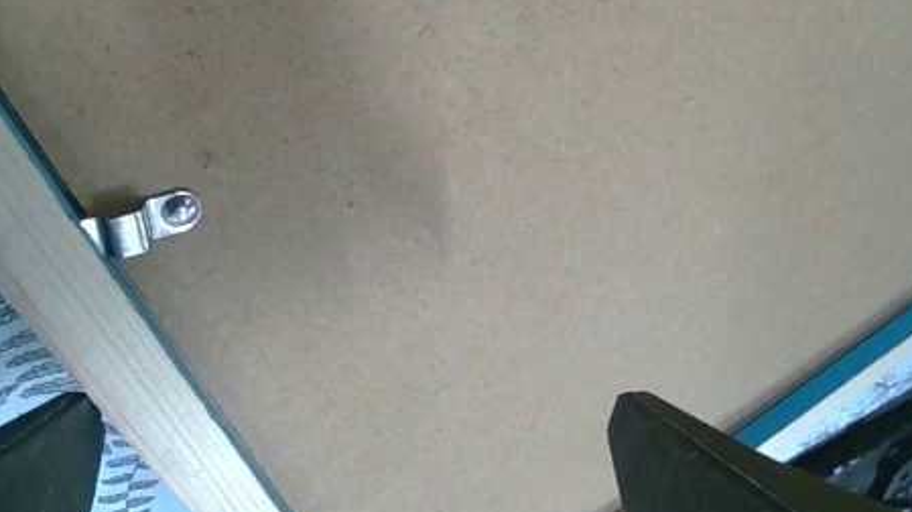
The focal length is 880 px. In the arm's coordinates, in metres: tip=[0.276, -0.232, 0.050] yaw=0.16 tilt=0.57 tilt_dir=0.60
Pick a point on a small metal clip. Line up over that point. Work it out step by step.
Small metal clip: pixel (169, 212)
Where the gripper would land: (290, 315)
Offset right in the picture ≈ -0.020 m
Offset up in the picture ≈ 0.031 m
Picture right, in the arm's axes = (cos(yaw), sin(yaw)) = (cos(0.16), sin(0.16)) = (0.987, 0.159)
Picture up, in the arm's axes = (-sin(yaw), cos(yaw)) = (-0.159, 0.987)
Move = offset right * picture right + offset up * picture up = -0.020 * (0.987, 0.159) + 0.031 * (-0.159, 0.987) = (-0.025, 0.027) m
New position = tip + move = (0.276, -0.232) + (-0.025, 0.027) = (0.251, -0.205) m
Length of the move = sqrt((-0.025)^2 + 0.027^2) = 0.037 m
Lined up before the move (within 0.02 m)? 0.037 >= 0.02, so no
